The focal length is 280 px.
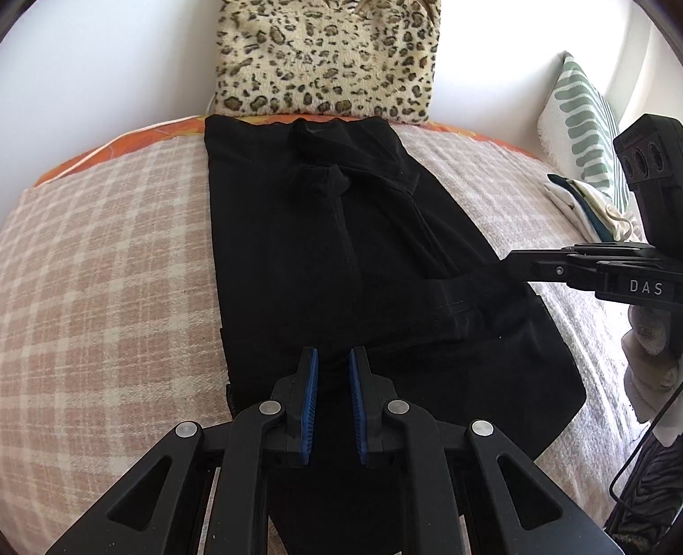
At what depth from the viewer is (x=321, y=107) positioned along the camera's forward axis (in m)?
0.35

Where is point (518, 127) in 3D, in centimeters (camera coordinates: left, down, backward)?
(-54.0, -45.6, -60.8)

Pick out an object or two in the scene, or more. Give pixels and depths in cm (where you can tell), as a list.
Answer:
- pink plaid blanket (93, 264)
- black garment (321, 237): 18.4 cm
- leopard-print cushion (330, 53): 31.2 cm
- green-striped cushion (579, 125)

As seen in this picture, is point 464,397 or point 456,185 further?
point 456,185

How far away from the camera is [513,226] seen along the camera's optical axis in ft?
0.89

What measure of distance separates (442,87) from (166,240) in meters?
0.61

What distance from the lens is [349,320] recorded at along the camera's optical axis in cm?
14.6

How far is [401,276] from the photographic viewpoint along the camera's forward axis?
0.18 metres

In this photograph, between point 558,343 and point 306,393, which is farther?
point 558,343

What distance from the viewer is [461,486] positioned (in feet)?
0.17

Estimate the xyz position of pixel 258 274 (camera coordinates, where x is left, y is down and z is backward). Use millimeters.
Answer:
(50, -2, -158)

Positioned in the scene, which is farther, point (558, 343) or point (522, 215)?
point (522, 215)

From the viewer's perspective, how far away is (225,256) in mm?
161

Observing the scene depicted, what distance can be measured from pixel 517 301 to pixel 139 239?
0.961 feet

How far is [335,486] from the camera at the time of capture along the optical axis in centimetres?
9.9

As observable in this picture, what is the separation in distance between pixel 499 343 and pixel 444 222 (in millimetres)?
116

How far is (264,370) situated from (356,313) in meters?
0.06

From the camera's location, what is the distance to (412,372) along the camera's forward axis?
139mm
